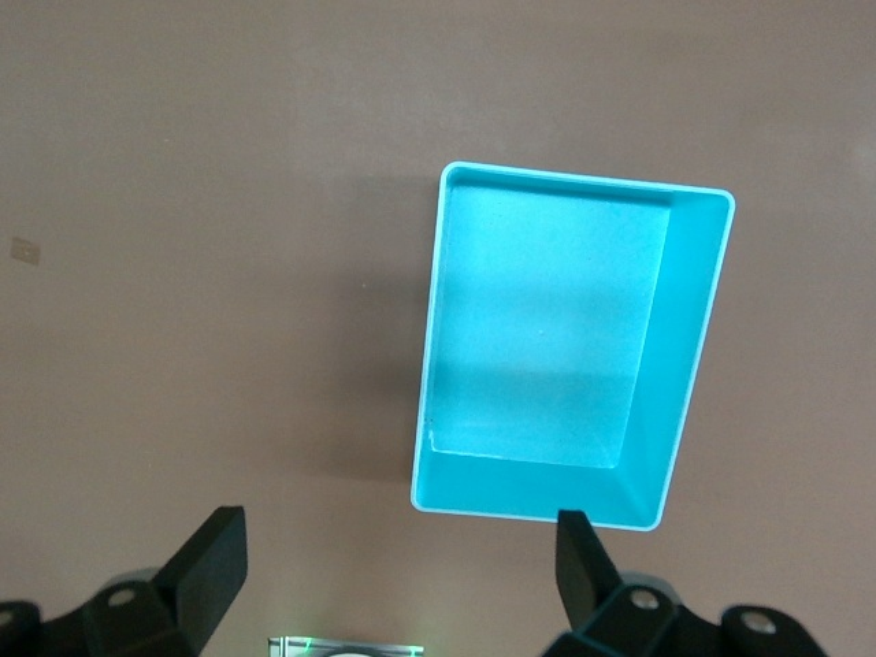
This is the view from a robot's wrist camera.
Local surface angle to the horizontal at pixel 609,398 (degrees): 1 deg
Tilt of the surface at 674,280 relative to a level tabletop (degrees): 87 deg
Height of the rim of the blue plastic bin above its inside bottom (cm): 10 cm
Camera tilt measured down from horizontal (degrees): 75 deg
